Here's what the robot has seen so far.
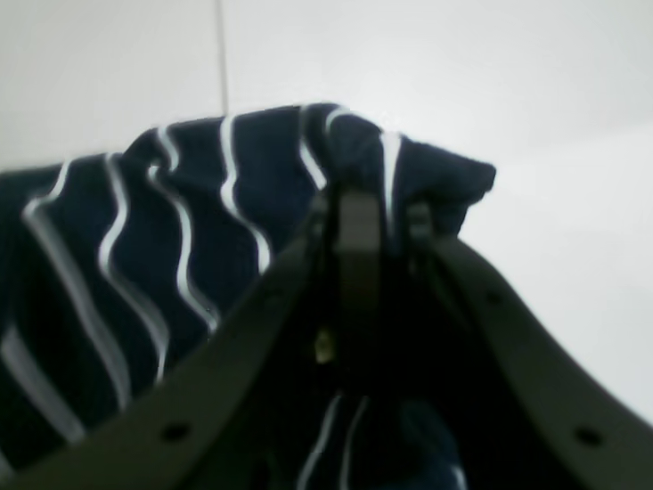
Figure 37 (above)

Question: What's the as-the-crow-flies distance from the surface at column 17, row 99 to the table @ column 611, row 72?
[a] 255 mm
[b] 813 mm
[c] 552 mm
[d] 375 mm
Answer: a

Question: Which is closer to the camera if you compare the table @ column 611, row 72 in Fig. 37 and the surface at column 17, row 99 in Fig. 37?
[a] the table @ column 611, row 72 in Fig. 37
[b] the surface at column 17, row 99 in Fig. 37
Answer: a

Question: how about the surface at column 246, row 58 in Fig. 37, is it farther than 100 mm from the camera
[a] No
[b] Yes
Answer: b

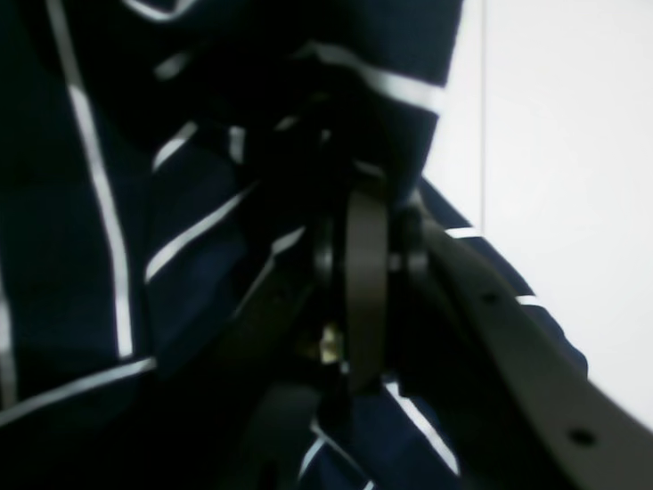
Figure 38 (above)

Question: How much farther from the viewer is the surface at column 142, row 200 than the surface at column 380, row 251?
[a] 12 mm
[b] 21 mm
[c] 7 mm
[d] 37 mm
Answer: d

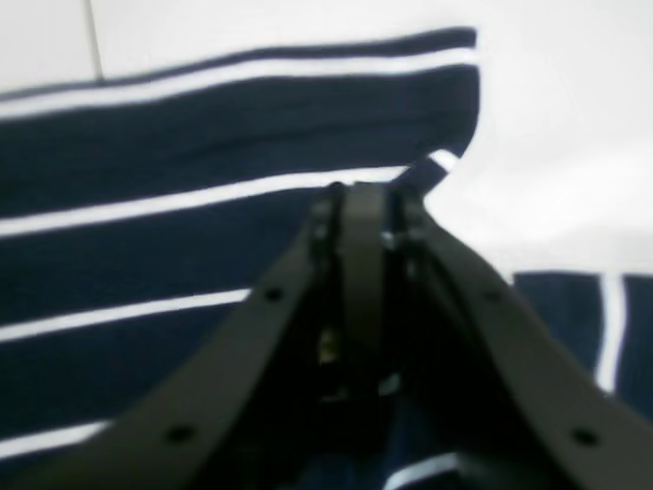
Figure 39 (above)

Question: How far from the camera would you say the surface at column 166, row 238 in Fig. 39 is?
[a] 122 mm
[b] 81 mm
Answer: a

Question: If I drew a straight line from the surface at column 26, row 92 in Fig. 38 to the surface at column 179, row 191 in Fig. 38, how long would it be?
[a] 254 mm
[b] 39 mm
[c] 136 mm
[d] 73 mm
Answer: b

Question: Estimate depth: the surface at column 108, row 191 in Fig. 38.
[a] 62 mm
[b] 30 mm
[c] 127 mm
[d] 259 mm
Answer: c

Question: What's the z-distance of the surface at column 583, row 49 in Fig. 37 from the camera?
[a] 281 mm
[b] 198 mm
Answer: b

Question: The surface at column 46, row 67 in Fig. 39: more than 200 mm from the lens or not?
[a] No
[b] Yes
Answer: a

